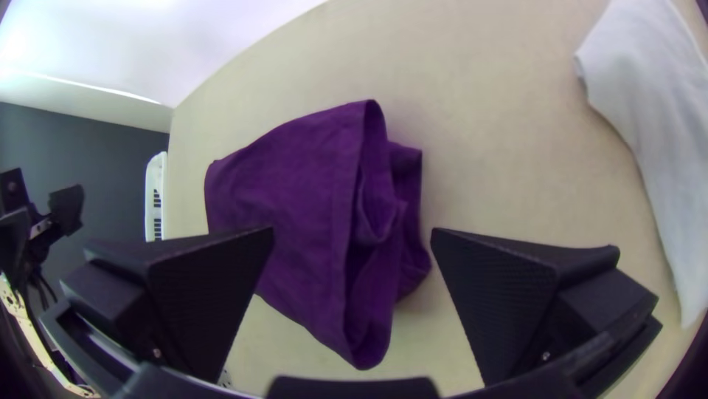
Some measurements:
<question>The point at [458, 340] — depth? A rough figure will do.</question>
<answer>About 0.17 m.</answer>
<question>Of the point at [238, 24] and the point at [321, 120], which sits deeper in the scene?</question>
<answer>The point at [238, 24].</answer>
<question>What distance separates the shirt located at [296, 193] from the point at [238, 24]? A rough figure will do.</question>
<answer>About 0.49 m.</answer>
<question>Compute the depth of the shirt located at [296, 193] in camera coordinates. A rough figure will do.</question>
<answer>About 0.19 m.</answer>
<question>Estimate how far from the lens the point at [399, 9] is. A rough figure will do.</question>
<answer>About 0.24 m.</answer>
